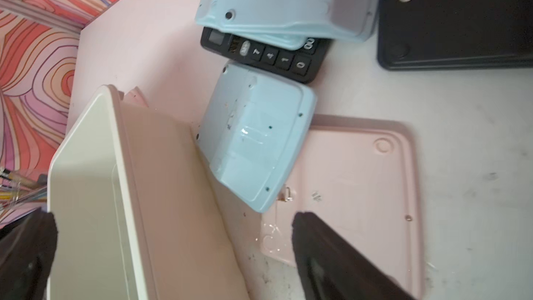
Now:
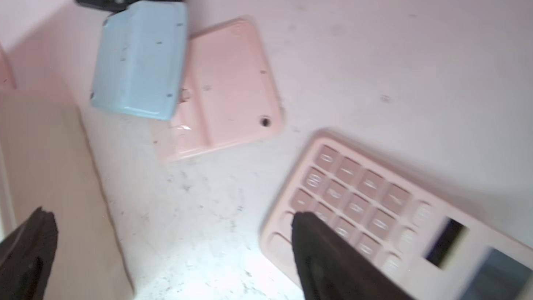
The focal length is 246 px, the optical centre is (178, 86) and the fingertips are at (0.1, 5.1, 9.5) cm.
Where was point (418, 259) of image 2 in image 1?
out of view
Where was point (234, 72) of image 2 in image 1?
[361, 196]
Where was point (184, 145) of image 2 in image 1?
[269, 246]
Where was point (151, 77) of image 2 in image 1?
[253, 162]
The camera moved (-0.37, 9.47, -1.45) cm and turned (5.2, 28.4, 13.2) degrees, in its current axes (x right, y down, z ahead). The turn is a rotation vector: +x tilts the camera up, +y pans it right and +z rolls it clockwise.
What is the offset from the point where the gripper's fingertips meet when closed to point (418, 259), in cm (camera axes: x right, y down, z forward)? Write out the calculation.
Same point in image 1: out of view, so can't triangulate
Estimated depth ~ 18.8 cm
Right of the camera ~ 18.5 cm
Down from the camera ~ 12.4 cm
Offset = (right, down, depth) - fingertips = (18.5, 12.4, 18.8) - (0.1, 5.1, 9.5) = (18.4, 7.3, 9.3) cm
Between the fingers? no
